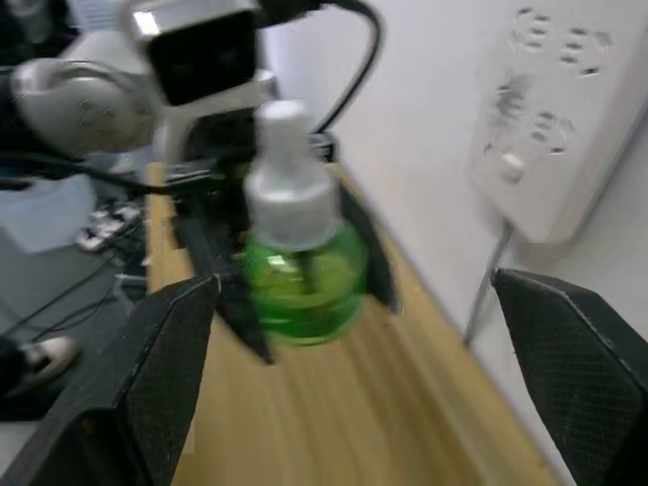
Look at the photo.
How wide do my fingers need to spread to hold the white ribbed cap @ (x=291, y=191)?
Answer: 2.6 cm
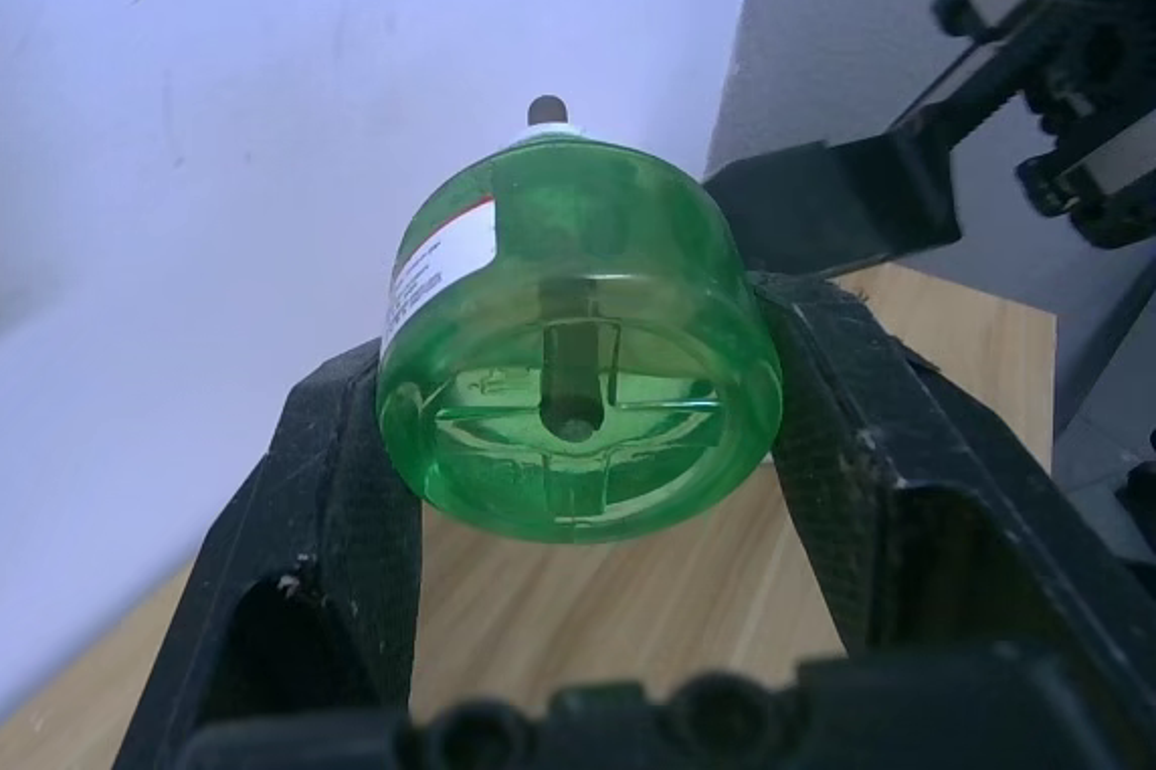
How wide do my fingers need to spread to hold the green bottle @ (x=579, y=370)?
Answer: 4.6 cm
